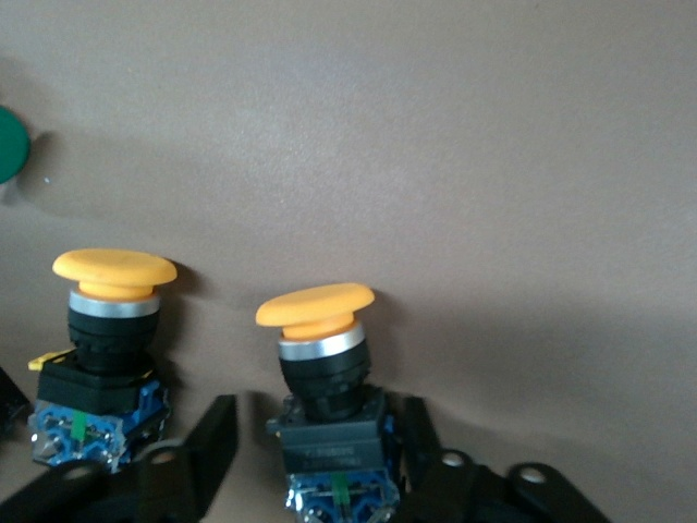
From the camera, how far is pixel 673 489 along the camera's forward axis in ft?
0.464

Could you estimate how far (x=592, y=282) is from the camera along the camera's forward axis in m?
0.143

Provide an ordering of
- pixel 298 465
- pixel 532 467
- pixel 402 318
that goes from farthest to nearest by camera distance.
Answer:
pixel 402 318, pixel 298 465, pixel 532 467

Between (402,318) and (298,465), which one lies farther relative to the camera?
(402,318)

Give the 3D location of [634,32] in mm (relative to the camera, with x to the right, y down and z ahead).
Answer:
(93, -76, 137)

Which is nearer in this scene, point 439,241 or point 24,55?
point 439,241

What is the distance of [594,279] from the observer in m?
0.143

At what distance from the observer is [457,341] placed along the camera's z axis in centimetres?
15.1

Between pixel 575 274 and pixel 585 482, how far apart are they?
73 millimetres

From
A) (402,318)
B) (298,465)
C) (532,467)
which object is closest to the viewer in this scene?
(532,467)

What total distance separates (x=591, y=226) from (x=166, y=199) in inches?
6.19

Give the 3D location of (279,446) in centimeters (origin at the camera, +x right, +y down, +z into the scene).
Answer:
(-2.8, 7.1, 16.4)

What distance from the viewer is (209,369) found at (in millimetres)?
167

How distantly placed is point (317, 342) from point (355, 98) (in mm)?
88

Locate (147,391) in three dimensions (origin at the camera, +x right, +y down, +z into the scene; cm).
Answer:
(-7.4, 4.6, 15.1)

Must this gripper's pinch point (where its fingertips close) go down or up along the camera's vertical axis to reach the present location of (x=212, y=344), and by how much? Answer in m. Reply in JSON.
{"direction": "up", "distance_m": 0.028}

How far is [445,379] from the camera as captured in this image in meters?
0.152

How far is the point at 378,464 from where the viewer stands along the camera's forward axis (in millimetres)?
129

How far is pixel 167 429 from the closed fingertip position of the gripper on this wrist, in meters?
0.065

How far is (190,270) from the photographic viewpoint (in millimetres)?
166

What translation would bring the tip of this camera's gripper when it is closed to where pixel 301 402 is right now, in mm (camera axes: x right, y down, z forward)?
(-6, -13, -23)

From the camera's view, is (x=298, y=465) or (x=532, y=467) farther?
(x=298, y=465)

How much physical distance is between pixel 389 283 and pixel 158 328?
3.74 inches

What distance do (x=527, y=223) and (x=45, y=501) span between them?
0.156 m

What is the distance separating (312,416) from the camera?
136 mm

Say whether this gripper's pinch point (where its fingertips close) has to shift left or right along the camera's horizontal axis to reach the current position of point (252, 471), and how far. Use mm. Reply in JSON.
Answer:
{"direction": "left", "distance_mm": 28}

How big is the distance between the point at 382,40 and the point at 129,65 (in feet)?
0.332
